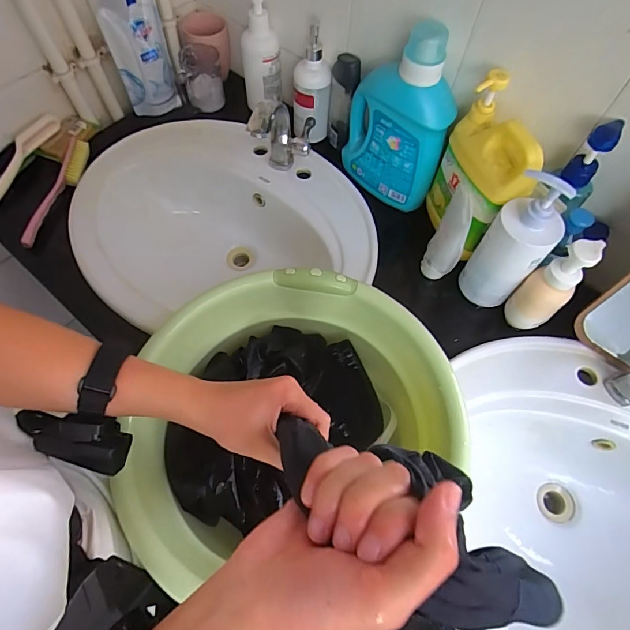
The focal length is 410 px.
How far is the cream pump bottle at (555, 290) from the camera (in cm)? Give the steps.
Opposite edges: (511, 327), (598, 240)
Actual span ~ 17.0 cm
Span in the image = sqrt((598 - 511)**2 + (327 - 240)**2) = 123 px
Distance from the camera = focal length * actual span / span in the image = 410 * 17.0 / 123 = 56.7 cm
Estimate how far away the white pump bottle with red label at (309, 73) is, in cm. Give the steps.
Opposite edges: (312, 19), (311, 143)
Actual span ~ 22.3 cm
Span in the image = sqrt((312 - 311)**2 + (143 - 19)**2) = 124 px
Distance from the camera = focal length * actual span / span in the image = 410 * 22.3 / 124 = 73.7 cm
